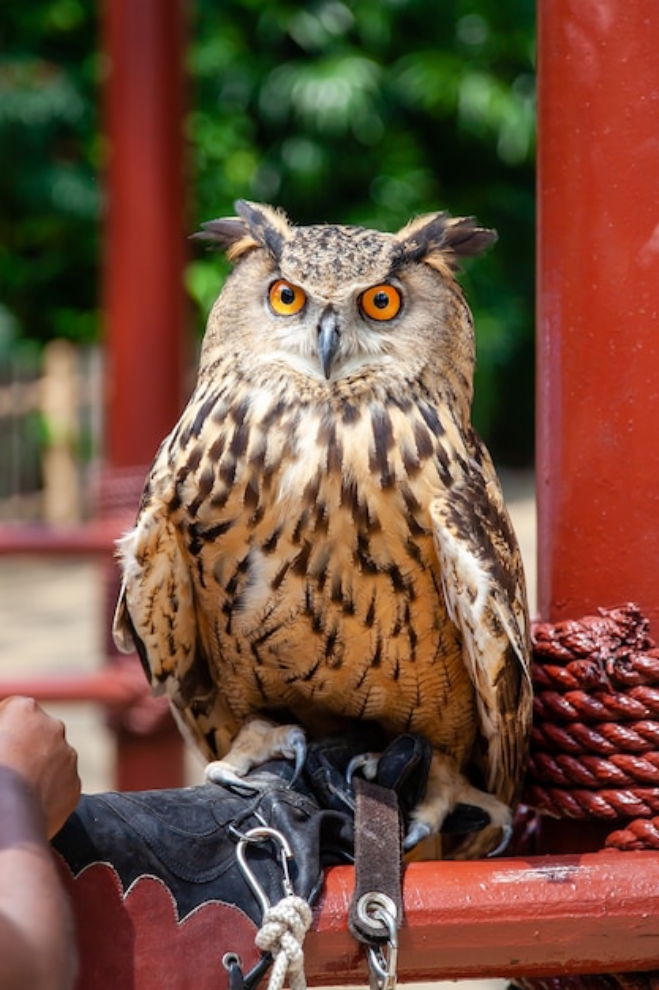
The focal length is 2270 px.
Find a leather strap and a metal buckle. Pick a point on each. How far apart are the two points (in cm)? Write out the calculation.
Leather strap: at (376, 856), depth ≈ 144.8 cm
Metal buckle: at (250, 873), depth ≈ 143.2 cm
Difference in the image plane ≈ 8.1 cm
Depth difference = 144.8 - 143.2 = 1.6 cm
Distance = sqrt(difference in the image plane^2 + depth difference^2) = sqrt(8.1^2 + 1.6^2) = 8.3 cm
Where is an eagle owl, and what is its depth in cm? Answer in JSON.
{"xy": [337, 519], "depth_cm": 159.7}
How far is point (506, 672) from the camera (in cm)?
159.6
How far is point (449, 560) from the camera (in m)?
1.583
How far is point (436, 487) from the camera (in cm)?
161.7
